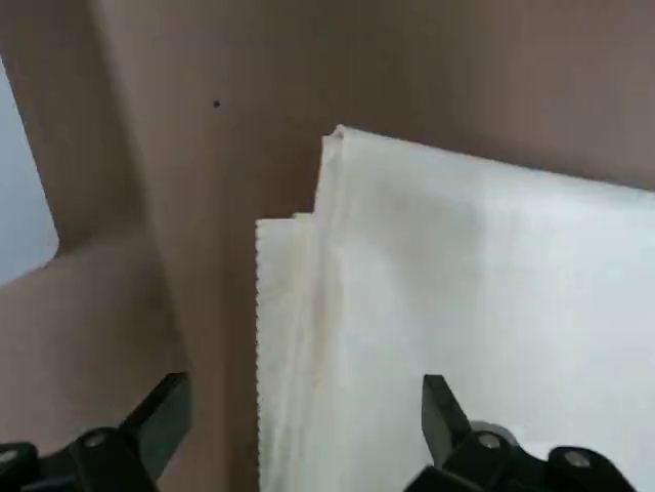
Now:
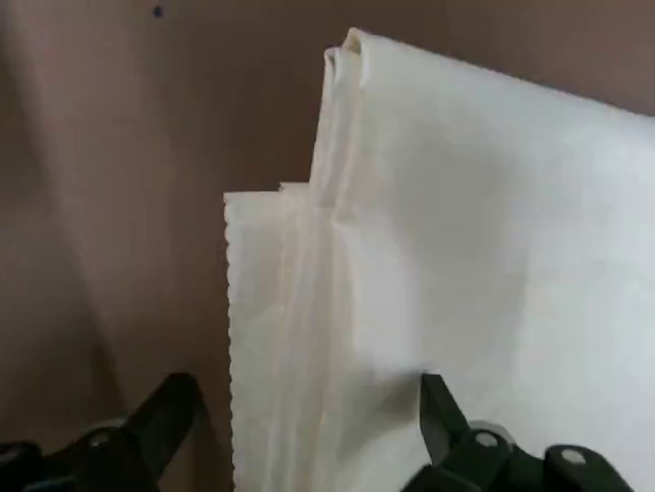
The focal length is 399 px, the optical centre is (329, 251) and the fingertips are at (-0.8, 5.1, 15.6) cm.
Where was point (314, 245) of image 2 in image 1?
[315, 261]
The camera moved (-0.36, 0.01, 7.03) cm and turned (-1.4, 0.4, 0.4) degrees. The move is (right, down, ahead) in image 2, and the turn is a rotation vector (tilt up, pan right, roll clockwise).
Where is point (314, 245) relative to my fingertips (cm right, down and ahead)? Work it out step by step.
In image 1: (315, 261)
Lens distortion: small
Without the rotation = (315, 261) rotated by (1.4, -0.4, -0.4) degrees = (312, 251)
Disparity in y = 251 − 245 = 6 px, too small to triangulate
Estimated depth ≈ 13.9 cm
Right of the camera = (x − centre x) × depth / focal length = (314 − 329) × 13.9 / 399 = -0.5 cm
Down from the camera = (y − centre y) × depth / focal length = (245 − 251) × 13.9 / 399 = -0.2 cm
Offset = (right, down, depth) − fingertips = (-0.5, -0.2, 13.9) − (-0.8, 5.1, 15.6) = (0.3, -5.3, -1.7) cm
Between the fingers? no
